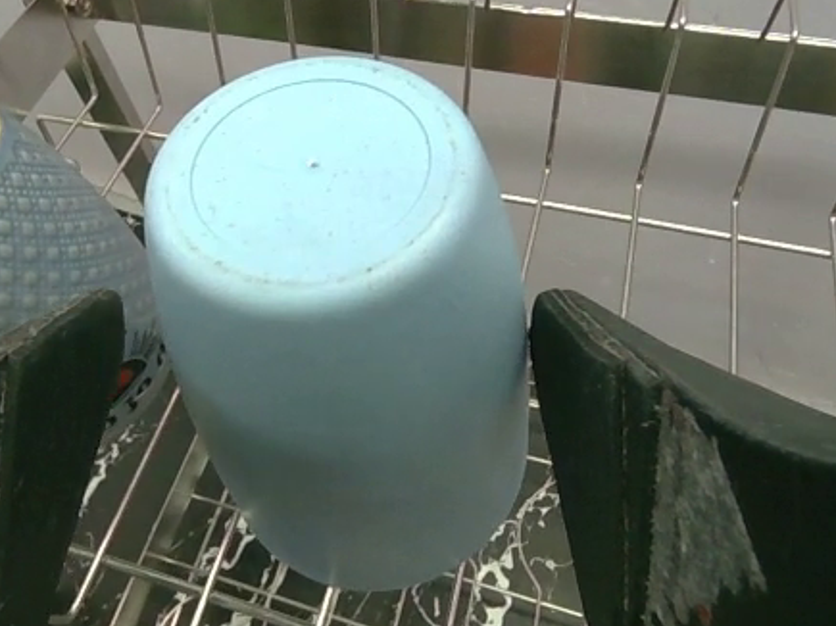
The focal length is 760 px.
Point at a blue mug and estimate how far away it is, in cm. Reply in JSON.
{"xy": [335, 265], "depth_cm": 10.7}
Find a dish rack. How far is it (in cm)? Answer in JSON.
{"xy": [156, 544], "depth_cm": 51.2}
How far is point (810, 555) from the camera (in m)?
0.060
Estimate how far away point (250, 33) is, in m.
0.295
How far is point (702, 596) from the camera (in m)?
0.077
